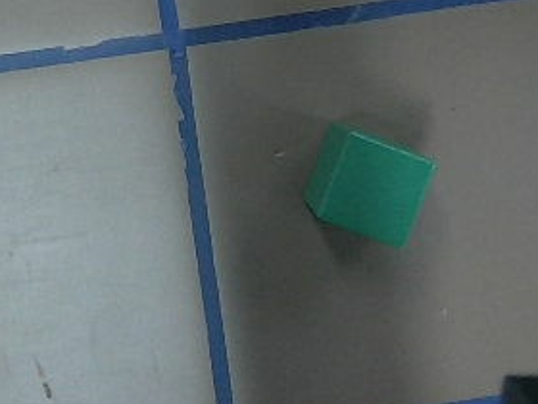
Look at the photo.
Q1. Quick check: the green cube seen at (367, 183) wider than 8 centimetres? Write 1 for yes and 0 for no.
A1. 0

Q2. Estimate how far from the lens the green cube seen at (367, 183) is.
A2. Approximately 47 centimetres.

